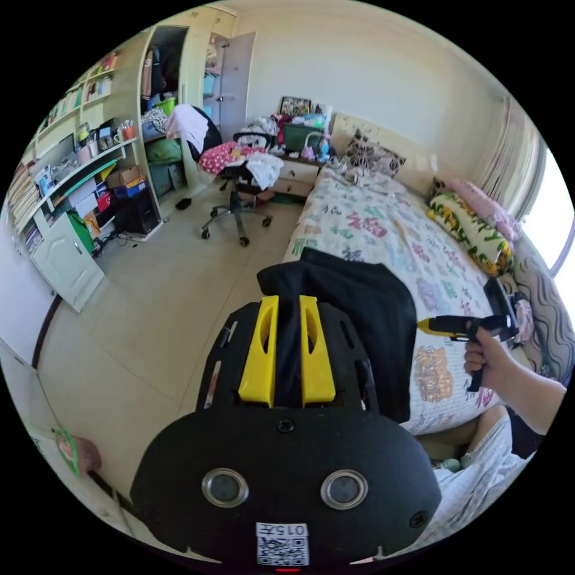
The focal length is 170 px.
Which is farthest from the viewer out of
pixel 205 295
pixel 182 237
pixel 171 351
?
pixel 182 237

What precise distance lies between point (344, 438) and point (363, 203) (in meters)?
1.567

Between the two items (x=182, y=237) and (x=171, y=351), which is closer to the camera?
(x=171, y=351)

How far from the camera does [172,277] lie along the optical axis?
4.438ft

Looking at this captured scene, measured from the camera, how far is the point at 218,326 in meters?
1.191

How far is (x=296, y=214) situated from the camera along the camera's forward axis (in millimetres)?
2138

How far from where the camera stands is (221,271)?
146.4cm

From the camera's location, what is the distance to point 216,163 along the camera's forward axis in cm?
100.3

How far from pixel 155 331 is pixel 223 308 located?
61.6 centimetres

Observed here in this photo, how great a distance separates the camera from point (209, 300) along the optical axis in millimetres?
1290

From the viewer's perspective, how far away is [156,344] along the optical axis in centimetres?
102.1

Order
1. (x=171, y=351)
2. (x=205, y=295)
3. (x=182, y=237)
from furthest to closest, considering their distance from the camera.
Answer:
(x=182, y=237) → (x=205, y=295) → (x=171, y=351)

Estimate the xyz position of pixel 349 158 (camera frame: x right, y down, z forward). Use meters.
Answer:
(0.801, -1.837, 1.772)

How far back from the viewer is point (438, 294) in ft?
2.324

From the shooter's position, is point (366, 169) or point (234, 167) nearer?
point (234, 167)

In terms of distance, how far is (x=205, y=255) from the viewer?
5.064ft

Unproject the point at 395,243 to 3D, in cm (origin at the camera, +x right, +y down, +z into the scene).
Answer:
(65.0, -31.0, 90.4)

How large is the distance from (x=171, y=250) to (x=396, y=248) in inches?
81.16

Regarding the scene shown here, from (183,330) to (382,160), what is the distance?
3010 mm

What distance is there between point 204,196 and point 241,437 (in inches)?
120.95

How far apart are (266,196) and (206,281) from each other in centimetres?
144.4

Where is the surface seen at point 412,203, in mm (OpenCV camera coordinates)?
(1573, -1156, 1637)

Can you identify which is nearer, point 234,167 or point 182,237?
point 234,167
